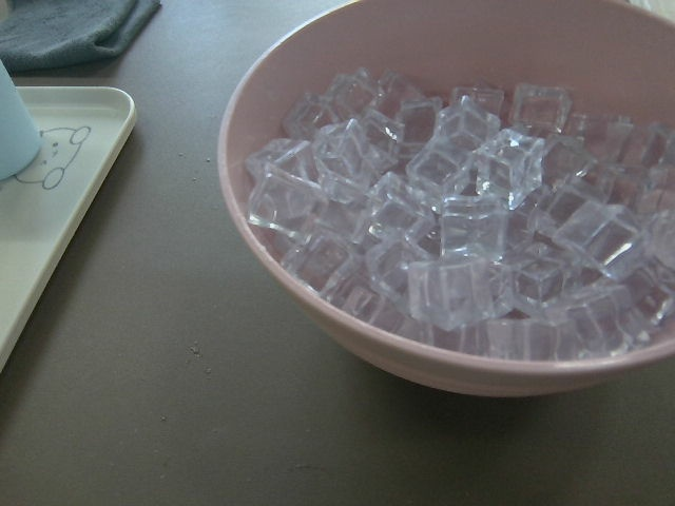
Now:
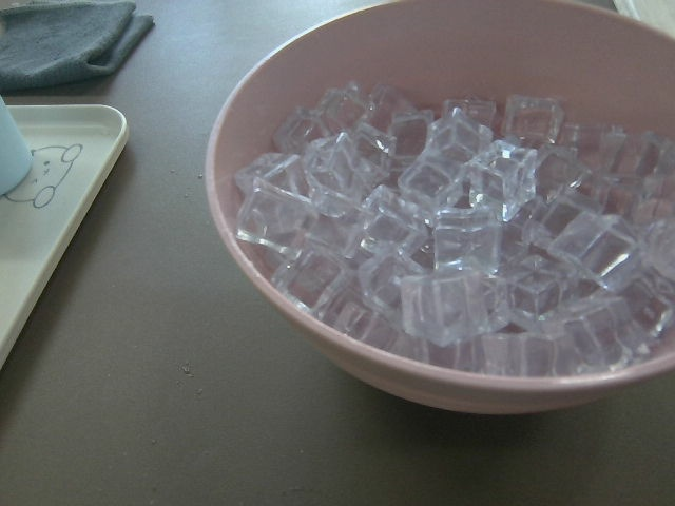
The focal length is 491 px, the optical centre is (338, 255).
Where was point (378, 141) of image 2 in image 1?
[386, 128]
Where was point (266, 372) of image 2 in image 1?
[273, 354]
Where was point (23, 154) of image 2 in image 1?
[32, 135]
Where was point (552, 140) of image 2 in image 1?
[559, 129]
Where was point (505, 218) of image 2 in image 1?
[511, 206]
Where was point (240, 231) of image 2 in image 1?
[252, 215]
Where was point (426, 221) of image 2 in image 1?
[433, 208]
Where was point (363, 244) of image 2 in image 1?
[371, 229]
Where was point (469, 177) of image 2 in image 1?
[477, 165]
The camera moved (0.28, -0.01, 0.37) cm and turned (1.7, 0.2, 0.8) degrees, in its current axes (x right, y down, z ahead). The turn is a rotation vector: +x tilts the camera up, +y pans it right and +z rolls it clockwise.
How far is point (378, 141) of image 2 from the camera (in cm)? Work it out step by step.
In image 1: (386, 128)
Lens distortion: small
With the camera's turn undone = (386, 128) rotated by (-1.7, -0.2, -0.8) degrees = (382, 143)
Parallax in x = 382 - 378 = 4 px, too small to triangulate
Depth ~ 23.1 cm
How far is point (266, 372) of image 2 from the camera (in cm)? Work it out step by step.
In image 1: (273, 354)
Lens distortion: small
With the camera's turn undone = (273, 354) rotated by (-1.7, -0.2, -0.8) degrees = (272, 370)
Parallax in x = 272 - 266 = 6 px, too small to triangulate
Depth ~ 23.3 cm
